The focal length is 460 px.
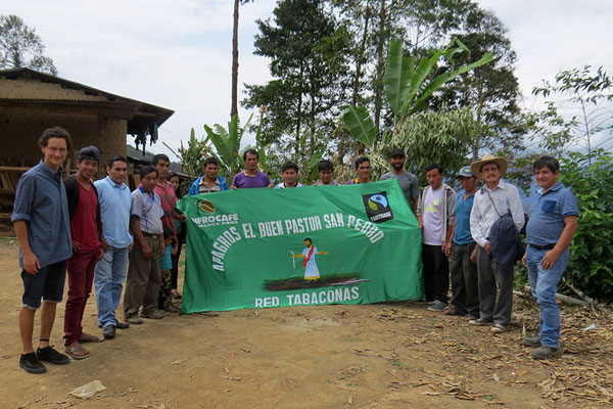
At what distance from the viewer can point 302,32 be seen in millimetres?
23203

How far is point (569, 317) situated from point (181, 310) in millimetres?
4375

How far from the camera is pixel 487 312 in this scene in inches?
190

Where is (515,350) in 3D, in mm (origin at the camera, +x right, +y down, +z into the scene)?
(1830, 1275, 4023)

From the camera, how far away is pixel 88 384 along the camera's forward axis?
3.13 metres

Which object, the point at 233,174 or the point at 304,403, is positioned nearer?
the point at 304,403

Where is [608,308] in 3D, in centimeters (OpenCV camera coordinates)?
(355, 122, 541)

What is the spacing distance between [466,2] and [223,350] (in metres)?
22.3

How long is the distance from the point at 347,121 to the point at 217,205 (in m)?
5.76

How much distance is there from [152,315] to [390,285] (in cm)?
275

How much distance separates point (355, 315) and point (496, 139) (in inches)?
723

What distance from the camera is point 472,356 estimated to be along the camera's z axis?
12.6 ft

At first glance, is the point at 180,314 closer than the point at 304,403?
No

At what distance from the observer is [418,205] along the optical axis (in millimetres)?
5793

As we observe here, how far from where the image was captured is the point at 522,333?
4469 millimetres

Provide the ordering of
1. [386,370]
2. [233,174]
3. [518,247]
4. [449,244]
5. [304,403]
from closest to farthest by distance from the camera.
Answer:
[304,403] < [386,370] < [518,247] < [449,244] < [233,174]

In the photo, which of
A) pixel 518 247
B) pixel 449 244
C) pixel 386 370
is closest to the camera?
pixel 386 370

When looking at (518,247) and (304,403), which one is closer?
(304,403)

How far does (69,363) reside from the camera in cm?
353

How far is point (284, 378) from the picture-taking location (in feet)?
10.8

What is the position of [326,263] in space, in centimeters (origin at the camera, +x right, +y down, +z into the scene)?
(24, 71, 552)

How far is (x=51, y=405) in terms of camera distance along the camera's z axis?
112 inches

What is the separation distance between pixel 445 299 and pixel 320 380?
107 inches
